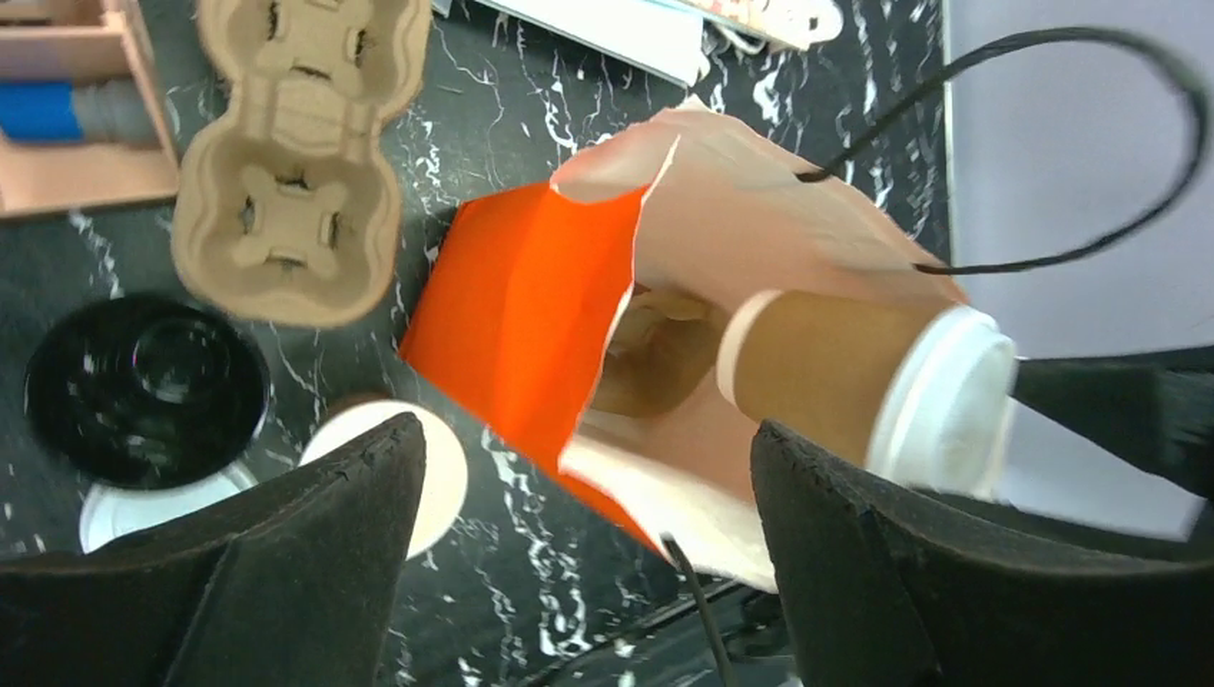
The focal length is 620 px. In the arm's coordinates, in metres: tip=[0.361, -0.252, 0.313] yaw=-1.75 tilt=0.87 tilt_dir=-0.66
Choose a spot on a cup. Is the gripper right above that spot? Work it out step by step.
Cup: at (882, 378)
Spot straight below the gripper: (376, 324)
Error right in the image ≈ 0.136 m
Error up in the image ≈ -0.003 m
Image right, in the arm's axes = (cos(yaw), sin(yaw)) = (cos(-1.75), sin(-1.75)) = (-0.178, -0.984)
Image up, in the arm's axes = (-sin(yaw), cos(yaw)) = (0.984, -0.178)
Move = error right * image right + error up * image up = 0.136 * (-0.178, -0.984) + (-0.003) * (0.984, -0.178) = (-0.027, -0.133) m
Goal = tip + move = (0.361, -0.252) + (-0.027, -0.133) = (0.334, -0.385) m
Length of the move = sqrt((-0.027)^2 + (-0.133)^2) = 0.136 m
Lined up (within 0.02 m)? 0.136 >= 0.02, so no
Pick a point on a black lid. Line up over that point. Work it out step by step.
Black lid: at (145, 372)
Spot straight below the gripper: (376, 324)
Error right in the image ≈ -0.124 m
Error up in the image ≈ -0.020 m
Image right, in the arm's axes = (cos(yaw), sin(yaw)) = (cos(-1.75), sin(-1.75)) = (-0.178, -0.984)
Image up, in the arm's axes = (-sin(yaw), cos(yaw)) = (0.984, -0.178)
Move = error right * image right + error up * image up = -0.124 * (-0.178, -0.984) + (-0.020) * (0.984, -0.178) = (0.002, 0.126) m
Goal = tip + move = (0.361, -0.252) + (0.002, 0.126) = (0.363, -0.126) m
Length of the move = sqrt(0.002^2 + 0.126^2) = 0.126 m
Already lined up (within 0.02 m)? 0.126 >= 0.02, so no
